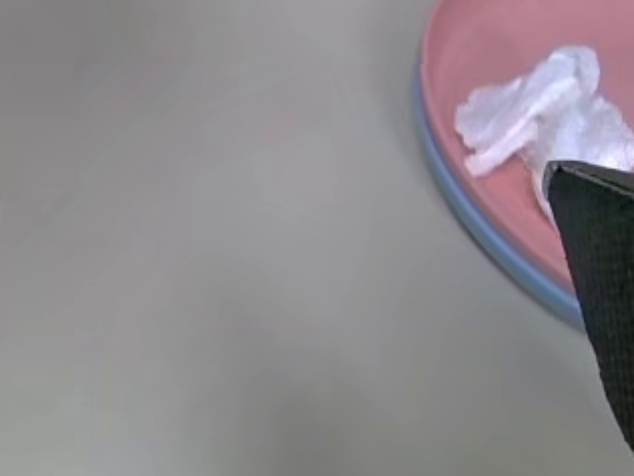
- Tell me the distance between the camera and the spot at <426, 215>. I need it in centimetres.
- 28.5 centimeters
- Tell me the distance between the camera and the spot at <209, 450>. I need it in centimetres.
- 22.1 centimeters
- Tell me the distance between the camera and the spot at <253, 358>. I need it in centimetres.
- 24.0 centimeters
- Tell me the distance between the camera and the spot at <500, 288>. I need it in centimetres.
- 27.2 centimeters
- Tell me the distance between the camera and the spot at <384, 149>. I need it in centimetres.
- 29.9 centimeters
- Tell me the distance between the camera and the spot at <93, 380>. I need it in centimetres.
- 22.5 centimeters
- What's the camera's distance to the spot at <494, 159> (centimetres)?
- 28.8 centimeters
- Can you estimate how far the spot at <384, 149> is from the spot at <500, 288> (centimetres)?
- 6.5 centimeters
